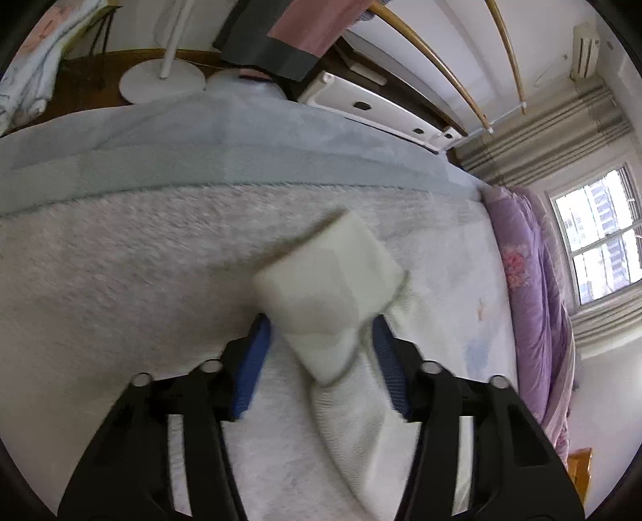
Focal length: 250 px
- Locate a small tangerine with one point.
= No small tangerine visible.
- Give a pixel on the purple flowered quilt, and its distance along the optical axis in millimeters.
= column 530, row 281, 433mm
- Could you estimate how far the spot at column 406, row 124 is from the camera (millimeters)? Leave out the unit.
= 1160
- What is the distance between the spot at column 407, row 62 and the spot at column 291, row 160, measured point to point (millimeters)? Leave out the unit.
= 1462
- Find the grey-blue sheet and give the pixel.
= column 200, row 160
